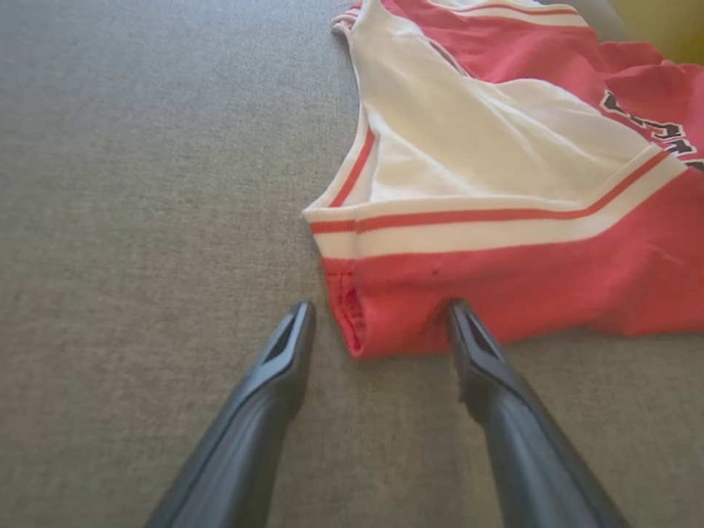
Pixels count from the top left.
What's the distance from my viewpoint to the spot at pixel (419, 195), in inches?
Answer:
roughly 4.6 inches
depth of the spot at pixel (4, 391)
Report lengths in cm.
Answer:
roughly 8.1 centimetres
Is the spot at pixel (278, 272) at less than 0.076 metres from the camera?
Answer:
no
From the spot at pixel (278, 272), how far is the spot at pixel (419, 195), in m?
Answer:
roughly 0.051 metres
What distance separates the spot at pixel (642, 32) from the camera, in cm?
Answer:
roughly 54.9 centimetres
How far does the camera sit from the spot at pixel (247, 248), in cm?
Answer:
roughly 11.1 centimetres
